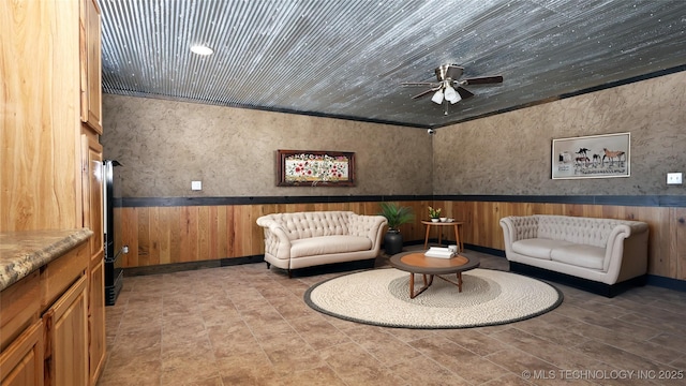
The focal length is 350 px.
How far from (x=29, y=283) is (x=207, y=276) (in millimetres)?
3872

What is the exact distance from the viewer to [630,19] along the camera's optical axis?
286cm

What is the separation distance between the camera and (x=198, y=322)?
10.1ft

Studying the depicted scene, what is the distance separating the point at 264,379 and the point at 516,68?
3.97 m

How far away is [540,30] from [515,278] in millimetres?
2862

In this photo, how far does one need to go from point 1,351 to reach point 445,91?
3912 mm

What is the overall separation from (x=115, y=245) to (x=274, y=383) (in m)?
3.11

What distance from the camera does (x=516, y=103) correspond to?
558 cm

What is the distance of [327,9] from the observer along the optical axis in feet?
8.75

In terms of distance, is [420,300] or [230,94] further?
[230,94]

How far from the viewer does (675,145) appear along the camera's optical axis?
3.97 m

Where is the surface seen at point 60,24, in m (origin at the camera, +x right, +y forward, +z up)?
(-1.39, 1.71, 0.83)

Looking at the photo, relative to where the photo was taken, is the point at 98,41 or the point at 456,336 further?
the point at 456,336

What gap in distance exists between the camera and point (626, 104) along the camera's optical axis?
4367mm

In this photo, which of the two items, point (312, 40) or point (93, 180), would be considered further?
point (312, 40)

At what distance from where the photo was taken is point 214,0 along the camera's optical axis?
8.42 ft

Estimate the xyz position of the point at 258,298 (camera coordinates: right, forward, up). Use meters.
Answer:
(-0.90, 3.71, -1.12)

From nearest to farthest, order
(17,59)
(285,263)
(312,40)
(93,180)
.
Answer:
(17,59) → (93,180) → (312,40) → (285,263)

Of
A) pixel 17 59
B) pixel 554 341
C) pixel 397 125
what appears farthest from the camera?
pixel 397 125

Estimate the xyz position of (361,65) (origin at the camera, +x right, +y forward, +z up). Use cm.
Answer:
(21, 386, 141)

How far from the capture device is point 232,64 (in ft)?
12.5

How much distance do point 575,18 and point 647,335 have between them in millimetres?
2567

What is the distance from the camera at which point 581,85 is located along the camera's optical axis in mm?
4625
